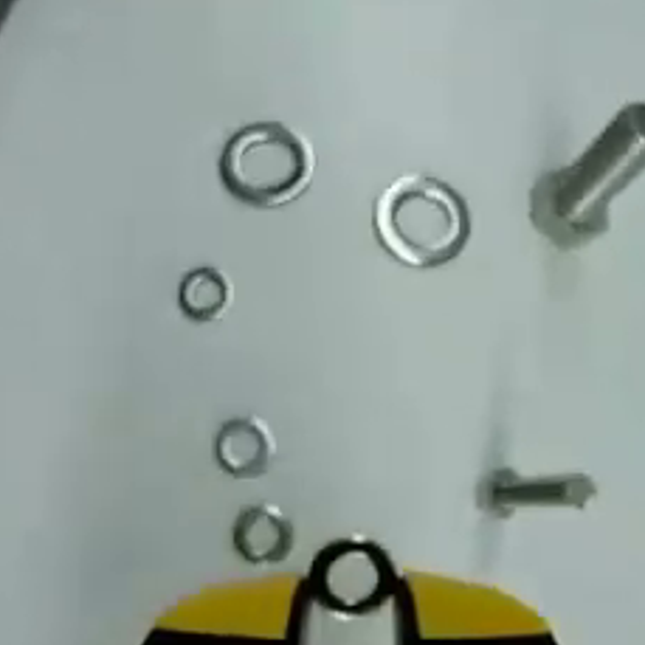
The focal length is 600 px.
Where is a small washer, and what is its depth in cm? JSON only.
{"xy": [252, 190], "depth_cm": 21.5}
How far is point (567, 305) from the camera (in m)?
0.213
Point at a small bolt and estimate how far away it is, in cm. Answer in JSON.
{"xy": [511, 491], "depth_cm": 17.3}
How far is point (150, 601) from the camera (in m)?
0.172
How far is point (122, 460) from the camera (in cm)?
18.4
